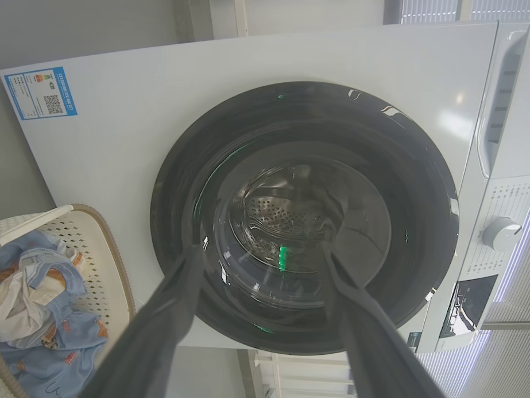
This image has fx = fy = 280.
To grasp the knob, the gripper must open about 52 mm.
